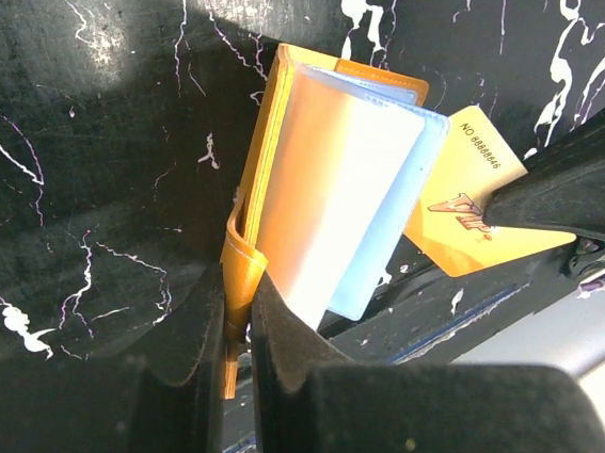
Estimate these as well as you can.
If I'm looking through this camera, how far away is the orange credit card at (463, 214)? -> The orange credit card at (463, 214) is at a depth of 19.4 cm.
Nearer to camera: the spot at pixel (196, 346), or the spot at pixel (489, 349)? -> In the comparison between the spot at pixel (196, 346) and the spot at pixel (489, 349), the closer to the camera is the spot at pixel (196, 346).
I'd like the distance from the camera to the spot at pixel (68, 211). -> From where the picture was taken, the spot at pixel (68, 211) is about 15.9 cm away.
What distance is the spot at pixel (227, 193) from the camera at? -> The spot at pixel (227, 193) is at a depth of 19.5 cm.
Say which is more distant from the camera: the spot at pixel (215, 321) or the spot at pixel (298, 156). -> Given the spot at pixel (215, 321) and the spot at pixel (298, 156), the farther one from the lens is the spot at pixel (298, 156).
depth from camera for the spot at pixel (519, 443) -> The distance from the camera to the spot at pixel (519, 443) is 3.2 cm.
